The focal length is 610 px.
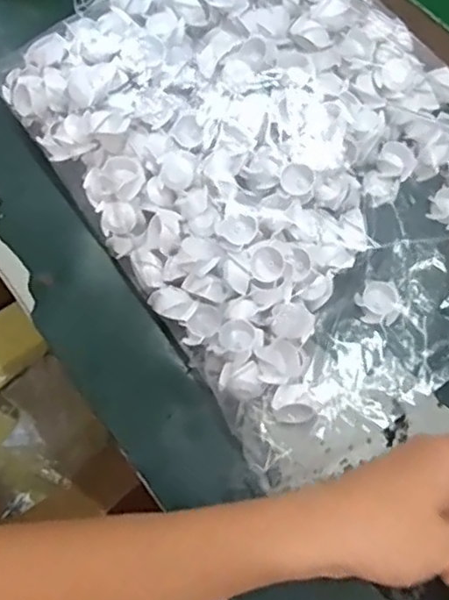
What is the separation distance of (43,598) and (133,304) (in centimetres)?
18.6

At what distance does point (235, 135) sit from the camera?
43.9 cm

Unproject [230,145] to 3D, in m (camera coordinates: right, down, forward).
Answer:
(0.004, -0.114, 0.440)

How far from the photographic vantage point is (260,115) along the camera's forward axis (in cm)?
43.5

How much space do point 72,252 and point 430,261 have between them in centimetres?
27.0

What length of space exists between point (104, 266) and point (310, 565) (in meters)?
0.25

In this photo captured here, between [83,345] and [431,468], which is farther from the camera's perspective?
[83,345]

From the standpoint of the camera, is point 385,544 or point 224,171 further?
point 224,171

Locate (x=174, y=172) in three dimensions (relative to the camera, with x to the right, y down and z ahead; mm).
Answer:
(-35, -90, 426)

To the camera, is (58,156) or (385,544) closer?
(385,544)

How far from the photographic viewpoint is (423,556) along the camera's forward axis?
0.31m

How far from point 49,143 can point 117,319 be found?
0.14m

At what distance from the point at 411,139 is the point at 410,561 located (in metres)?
0.30

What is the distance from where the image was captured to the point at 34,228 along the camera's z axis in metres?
0.49

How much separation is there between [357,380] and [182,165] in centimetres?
19.3

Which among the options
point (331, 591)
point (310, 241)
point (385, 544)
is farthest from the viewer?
point (310, 241)

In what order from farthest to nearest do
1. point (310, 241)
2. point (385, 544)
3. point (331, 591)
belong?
point (310, 241), point (331, 591), point (385, 544)

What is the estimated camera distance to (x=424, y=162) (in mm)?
457

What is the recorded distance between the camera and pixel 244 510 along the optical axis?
0.33 m

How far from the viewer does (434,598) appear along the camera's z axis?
1.248ft

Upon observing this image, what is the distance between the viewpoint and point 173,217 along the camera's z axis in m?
0.44

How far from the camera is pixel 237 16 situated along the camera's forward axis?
0.45 metres

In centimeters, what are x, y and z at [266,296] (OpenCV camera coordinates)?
(2.9, -0.4, 42.0)
